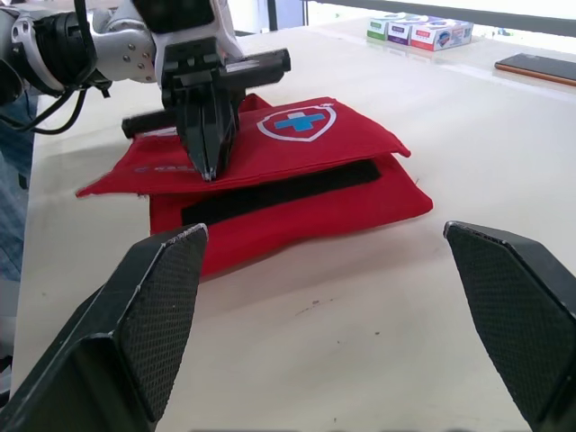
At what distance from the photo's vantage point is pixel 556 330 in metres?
0.06

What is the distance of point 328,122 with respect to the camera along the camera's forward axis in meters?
0.24

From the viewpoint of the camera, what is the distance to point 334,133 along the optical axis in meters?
0.23

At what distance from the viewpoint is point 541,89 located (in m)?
0.43

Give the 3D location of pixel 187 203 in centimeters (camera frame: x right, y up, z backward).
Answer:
(-6.7, 0.6, -23.1)

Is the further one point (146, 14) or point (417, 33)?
point (417, 33)

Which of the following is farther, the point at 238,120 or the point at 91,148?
the point at 91,148

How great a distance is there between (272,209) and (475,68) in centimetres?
45.3

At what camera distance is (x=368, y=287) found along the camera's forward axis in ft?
0.66

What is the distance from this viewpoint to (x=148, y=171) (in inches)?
8.28

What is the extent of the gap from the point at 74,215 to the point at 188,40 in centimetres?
17.6

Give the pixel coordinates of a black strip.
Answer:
[278, 190]

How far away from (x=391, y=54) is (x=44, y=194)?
0.55 metres

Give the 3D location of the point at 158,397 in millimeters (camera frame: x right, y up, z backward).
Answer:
(-25, -36, -67)

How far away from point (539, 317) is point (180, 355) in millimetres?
73

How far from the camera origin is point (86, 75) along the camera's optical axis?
304 mm

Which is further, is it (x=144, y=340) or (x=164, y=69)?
(x=164, y=69)

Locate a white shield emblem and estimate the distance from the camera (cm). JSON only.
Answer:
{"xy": [297, 121], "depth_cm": 24.5}

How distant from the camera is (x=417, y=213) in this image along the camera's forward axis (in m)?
0.23
